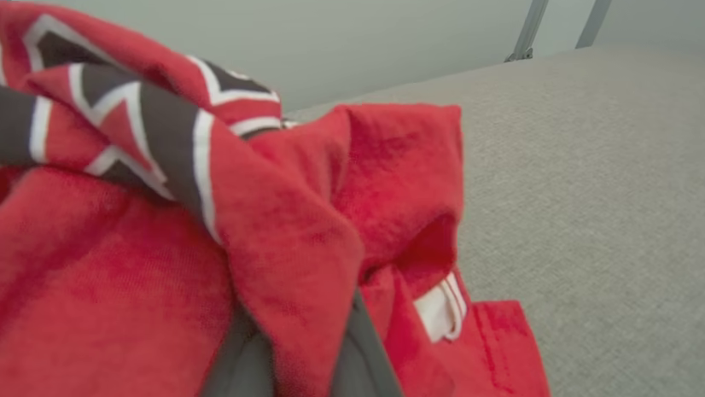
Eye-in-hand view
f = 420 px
- 3D dist the clothing @ (x=101, y=261) to the surface at (x=648, y=382) (cm): 21
- measured depth of the clothing @ (x=101, y=261) (cm): 8
- range to the surface at (x=294, y=51) (cm): 67
- direct distance the surface at (x=684, y=373)–the surface at (x=562, y=391) (cm): 6
